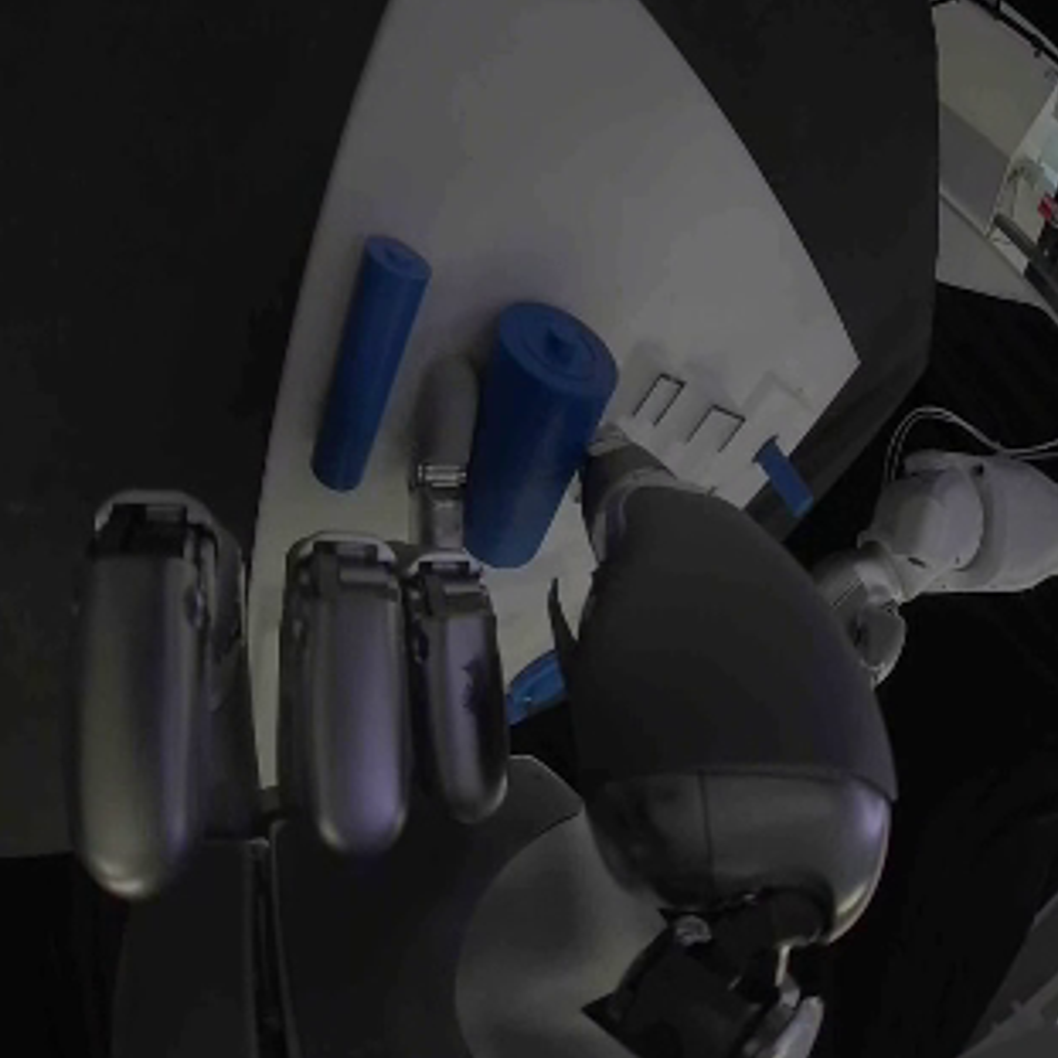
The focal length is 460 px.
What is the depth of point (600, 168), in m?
0.099
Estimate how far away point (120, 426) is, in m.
0.091
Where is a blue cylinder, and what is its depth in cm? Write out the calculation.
Location: (392, 284)
Endpoints: (323, 481), (402, 246)
Span in pixels = √((402 - 323)² + (481 - 246)²) = 248 px
True span ≈ 5.0 cm
Depth = focal length × true span / span in pixels = 460 × 5.0 / 248 = 9.3 cm
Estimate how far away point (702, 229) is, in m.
0.127
